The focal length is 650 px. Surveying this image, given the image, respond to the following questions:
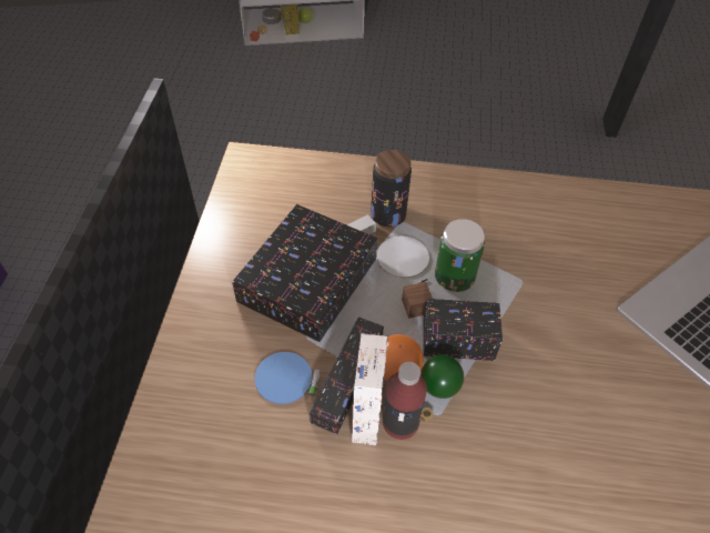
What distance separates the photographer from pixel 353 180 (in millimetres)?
1368

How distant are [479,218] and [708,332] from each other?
0.459 m

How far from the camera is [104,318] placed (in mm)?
1188

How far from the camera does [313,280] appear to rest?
1.124 meters

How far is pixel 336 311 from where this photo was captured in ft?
3.729

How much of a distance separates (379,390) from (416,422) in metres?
0.151

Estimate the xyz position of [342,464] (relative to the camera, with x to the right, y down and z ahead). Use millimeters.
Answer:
(-19, 302, 987)

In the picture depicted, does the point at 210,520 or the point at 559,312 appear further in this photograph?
the point at 559,312

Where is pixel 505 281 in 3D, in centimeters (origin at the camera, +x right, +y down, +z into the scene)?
(28.1, 2.8, 120.9)

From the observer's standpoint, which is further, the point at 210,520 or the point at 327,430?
the point at 327,430

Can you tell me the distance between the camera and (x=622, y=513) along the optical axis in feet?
3.117

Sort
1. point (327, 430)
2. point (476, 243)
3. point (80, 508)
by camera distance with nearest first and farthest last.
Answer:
point (327, 430), point (476, 243), point (80, 508)

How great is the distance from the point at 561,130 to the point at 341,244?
1676mm

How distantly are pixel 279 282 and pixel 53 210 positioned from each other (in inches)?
57.03

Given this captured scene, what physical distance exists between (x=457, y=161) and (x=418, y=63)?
0.622m

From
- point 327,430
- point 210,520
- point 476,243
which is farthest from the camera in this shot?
point 476,243

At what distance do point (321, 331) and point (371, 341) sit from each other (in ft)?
0.686

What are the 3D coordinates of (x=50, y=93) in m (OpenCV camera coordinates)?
(-1.233, -0.699, 2.620)

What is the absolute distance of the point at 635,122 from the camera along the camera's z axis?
257.8 centimetres

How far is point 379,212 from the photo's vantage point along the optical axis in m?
1.255

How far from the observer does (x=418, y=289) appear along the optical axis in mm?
1141

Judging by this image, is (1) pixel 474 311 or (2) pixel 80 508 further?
(2) pixel 80 508

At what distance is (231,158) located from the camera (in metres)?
1.403
